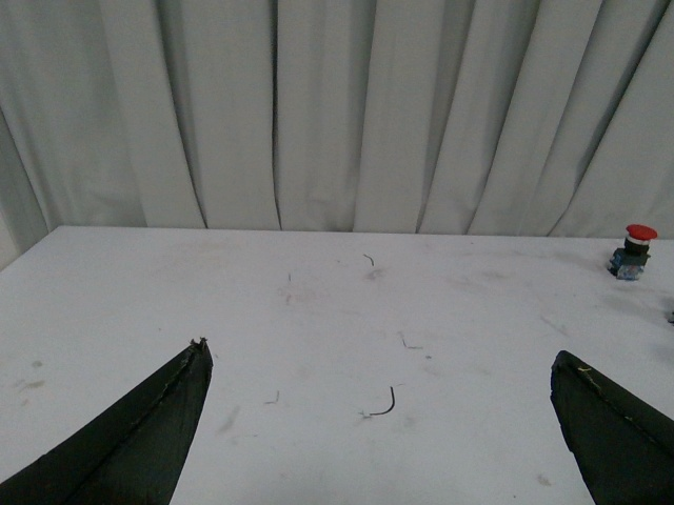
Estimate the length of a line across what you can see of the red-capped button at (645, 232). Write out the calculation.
Physical span ≈ 3.7 cm
Opposite edges: (628, 232), (656, 232)
Apparent span = 656 - 628 = 28 px
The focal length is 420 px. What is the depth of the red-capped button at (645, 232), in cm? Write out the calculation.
Distance from the camera = focal length · physical span / apparent span = 420 · 3.7 / 28 = 55.5 cm
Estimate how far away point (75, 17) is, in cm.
51.4
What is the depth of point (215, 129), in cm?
58.8
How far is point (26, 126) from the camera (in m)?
0.59
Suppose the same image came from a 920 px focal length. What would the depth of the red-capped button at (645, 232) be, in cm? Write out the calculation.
Distance from the camera = focal length · physical span / apparent span = 920 · 3.7 / 28 = 121.6 cm
